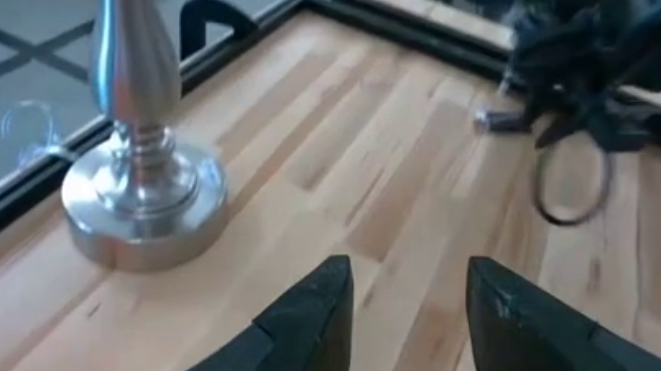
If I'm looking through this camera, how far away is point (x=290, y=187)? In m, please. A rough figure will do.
Roughly 0.52 m.
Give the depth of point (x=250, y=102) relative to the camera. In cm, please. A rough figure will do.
Somewhere near 61 cm.
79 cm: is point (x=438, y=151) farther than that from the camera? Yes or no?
no
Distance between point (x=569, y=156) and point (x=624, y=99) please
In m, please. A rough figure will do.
Best guess: 0.17 m.
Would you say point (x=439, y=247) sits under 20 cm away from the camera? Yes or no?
no
